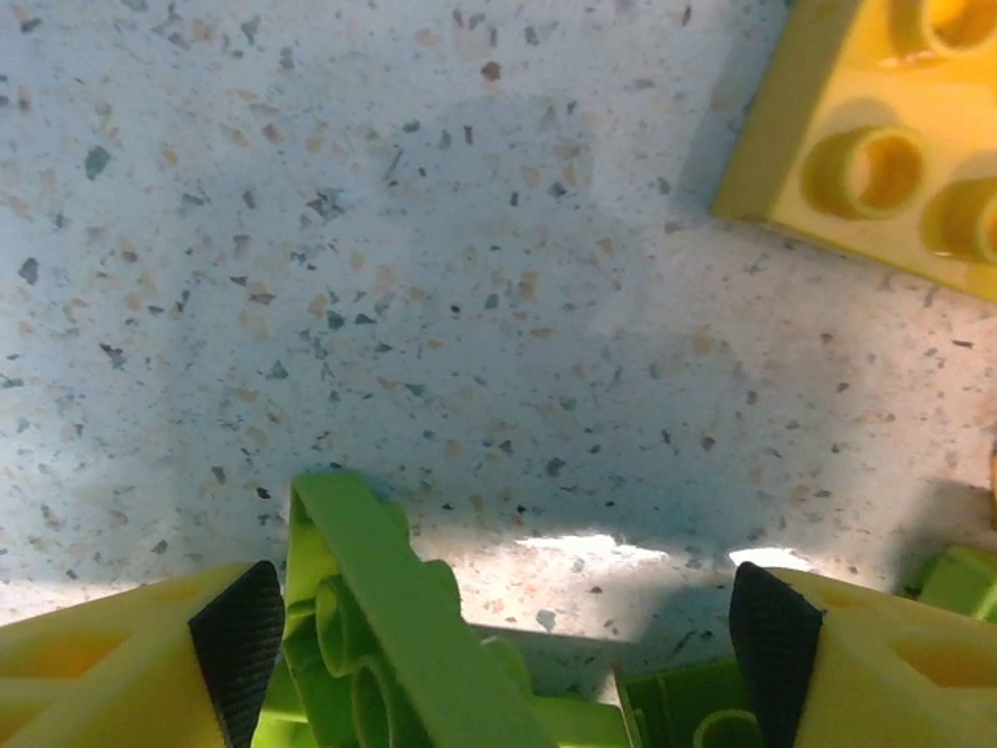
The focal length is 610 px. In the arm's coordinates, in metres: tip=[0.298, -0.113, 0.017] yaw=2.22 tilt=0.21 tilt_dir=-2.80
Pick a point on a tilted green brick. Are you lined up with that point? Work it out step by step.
Tilted green brick: at (374, 600)
Spot straight below the gripper: (504, 569)
Gap right in the picture ~ -0.017 m
Gap up in the picture ~ 0.011 m (measured in the arm's xy plane; from this camera angle, the point appears below the landing spot)
Picture right, in the arm's axes = (cos(yaw), sin(yaw)) = (cos(2.22), sin(2.22)) = (-0.605, 0.797)
Picture up, in the arm's axes = (-sin(yaw), cos(yaw)) = (-0.797, -0.605)
Move = gap right * picture right + gap up * picture up = -0.017 * (-0.605, 0.797) + 0.011 * (-0.797, -0.605) = (0.002, -0.020) m
New position = tip + move = (0.298, -0.113) + (0.002, -0.020) = (0.300, -0.133) m
Distance to move = sqrt(0.002**2 + (-0.020)**2) = 0.02010 m
Lined up (within 0.02 m)? 0.02010 >= 0.02, so no
